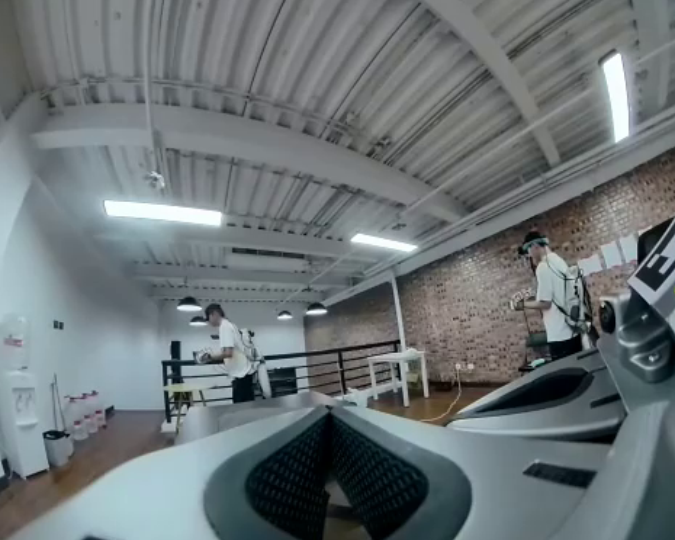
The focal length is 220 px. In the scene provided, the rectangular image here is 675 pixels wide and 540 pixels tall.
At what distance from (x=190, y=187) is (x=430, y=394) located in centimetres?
484.3

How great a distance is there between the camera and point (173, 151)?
1.82 m

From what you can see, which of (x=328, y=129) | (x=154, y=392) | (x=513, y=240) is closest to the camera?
(x=328, y=129)

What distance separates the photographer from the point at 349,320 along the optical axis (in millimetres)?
6446

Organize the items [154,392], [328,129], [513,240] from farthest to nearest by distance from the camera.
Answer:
[154,392] → [513,240] → [328,129]

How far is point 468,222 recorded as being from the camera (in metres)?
3.37

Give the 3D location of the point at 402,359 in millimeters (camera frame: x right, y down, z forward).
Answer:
(1031, 1382, 3141)

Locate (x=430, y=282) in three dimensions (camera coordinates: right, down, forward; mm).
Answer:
(1922, 231, 4303)

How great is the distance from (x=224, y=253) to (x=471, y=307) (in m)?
4.93

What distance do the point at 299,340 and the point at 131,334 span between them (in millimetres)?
4459

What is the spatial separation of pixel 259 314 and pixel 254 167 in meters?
4.62

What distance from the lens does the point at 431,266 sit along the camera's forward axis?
14.189 ft

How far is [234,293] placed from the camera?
5974 millimetres

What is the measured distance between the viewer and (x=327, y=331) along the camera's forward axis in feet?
23.20

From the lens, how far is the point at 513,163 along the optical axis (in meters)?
2.50

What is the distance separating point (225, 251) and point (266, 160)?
2.97 metres

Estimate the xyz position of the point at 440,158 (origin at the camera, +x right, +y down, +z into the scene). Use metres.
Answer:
(1.307, -1.440, 2.524)

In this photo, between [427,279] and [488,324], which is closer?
[488,324]

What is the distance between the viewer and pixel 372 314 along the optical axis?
18.594 feet

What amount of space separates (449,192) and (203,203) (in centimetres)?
366.1

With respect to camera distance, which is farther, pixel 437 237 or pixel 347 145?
pixel 437 237

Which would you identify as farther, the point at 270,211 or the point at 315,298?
the point at 315,298

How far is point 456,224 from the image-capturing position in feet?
10.87
